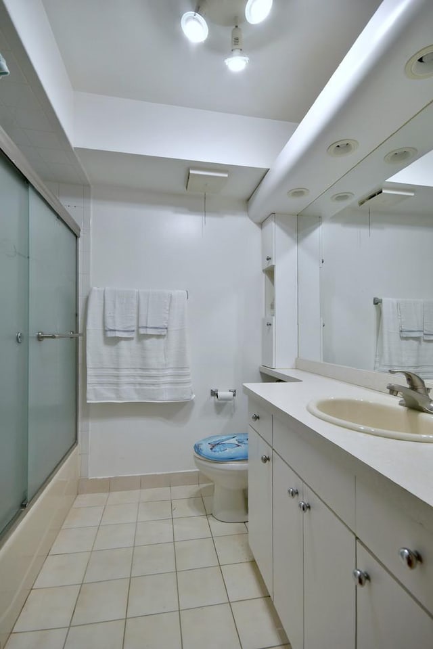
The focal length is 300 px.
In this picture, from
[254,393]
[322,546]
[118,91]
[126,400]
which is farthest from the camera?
[126,400]

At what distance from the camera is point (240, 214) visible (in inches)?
90.8

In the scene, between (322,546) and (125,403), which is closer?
(322,546)

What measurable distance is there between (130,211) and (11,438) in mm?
1588

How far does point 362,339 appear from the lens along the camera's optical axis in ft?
5.07

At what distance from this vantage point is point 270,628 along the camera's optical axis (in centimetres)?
109

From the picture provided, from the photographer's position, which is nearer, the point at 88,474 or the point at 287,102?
the point at 287,102

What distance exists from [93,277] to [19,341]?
0.89 m

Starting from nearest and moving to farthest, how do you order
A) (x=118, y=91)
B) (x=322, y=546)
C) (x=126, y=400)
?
1. (x=322, y=546)
2. (x=118, y=91)
3. (x=126, y=400)

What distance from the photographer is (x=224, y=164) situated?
71.4 inches

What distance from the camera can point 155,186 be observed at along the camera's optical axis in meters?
2.11

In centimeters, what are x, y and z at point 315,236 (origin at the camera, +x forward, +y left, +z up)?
(200, -66, 58)

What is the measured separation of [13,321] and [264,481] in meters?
1.22

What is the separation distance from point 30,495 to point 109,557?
0.48 metres

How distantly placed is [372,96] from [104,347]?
1.89 meters

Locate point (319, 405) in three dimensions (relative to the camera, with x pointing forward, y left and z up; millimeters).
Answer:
(1104, -378, -295)

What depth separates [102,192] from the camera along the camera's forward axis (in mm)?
2119

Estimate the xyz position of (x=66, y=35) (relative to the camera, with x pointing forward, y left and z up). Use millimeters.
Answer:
(1340, 666, 1284)

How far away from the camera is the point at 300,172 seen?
1.56 meters

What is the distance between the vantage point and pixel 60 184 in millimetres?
2072

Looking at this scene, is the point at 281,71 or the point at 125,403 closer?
the point at 281,71

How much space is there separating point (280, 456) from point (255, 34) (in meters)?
1.76

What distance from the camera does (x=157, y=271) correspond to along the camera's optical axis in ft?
7.11
